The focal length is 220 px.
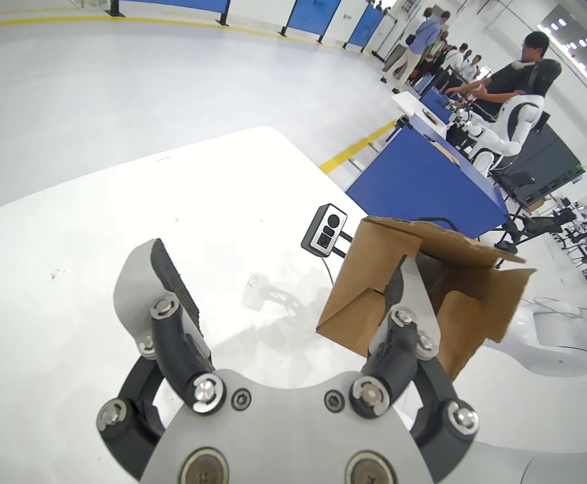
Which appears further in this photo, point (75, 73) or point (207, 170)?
point (75, 73)

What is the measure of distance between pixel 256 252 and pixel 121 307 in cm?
33.1

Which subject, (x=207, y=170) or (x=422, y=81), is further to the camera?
(x=422, y=81)

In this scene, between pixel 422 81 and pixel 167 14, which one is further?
pixel 422 81

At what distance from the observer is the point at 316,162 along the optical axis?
1971 mm

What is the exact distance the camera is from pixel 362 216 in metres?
0.615

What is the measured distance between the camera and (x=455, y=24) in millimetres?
4446

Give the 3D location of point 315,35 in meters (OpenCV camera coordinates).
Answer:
(0.589, -4.218, 4.126)

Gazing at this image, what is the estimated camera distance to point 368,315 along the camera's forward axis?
0.154m

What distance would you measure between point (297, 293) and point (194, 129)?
1.567m

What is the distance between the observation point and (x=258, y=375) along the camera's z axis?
0.309m

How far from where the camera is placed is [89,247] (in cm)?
29.5

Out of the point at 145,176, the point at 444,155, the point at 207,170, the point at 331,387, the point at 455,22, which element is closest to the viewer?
the point at 331,387

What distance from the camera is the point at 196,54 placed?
2.021 metres

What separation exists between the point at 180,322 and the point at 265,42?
4.168 metres

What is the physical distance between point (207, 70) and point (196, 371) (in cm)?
264.0

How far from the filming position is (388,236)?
139mm

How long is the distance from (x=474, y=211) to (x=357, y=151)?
1780 millimetres

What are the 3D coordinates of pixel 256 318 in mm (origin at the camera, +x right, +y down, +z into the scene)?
(-47, 113, 349)

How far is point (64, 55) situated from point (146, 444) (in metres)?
2.414

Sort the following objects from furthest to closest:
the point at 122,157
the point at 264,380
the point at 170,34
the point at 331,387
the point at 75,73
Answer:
the point at 170,34 → the point at 75,73 → the point at 122,157 → the point at 264,380 → the point at 331,387

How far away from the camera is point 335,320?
0.163 meters

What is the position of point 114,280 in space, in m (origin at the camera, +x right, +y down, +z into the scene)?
(-0.233, 0.045, 0.289)
